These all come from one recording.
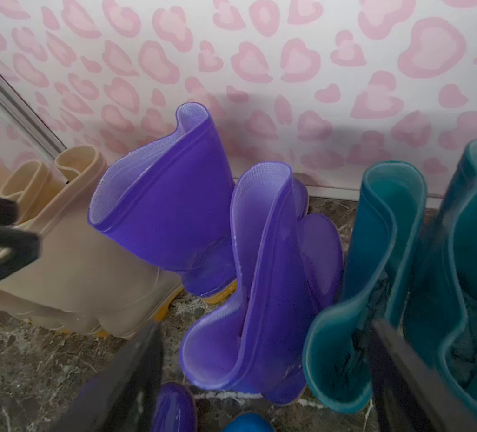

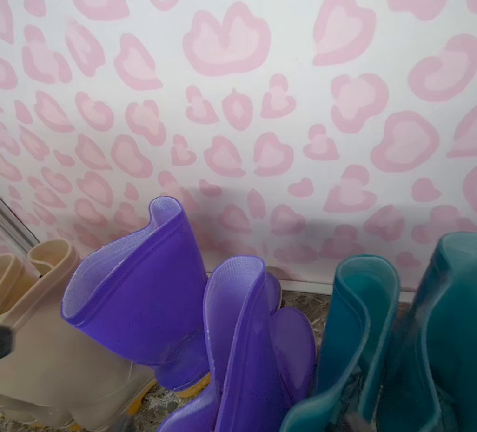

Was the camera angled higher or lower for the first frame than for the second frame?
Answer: lower
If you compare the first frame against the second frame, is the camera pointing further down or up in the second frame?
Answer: up
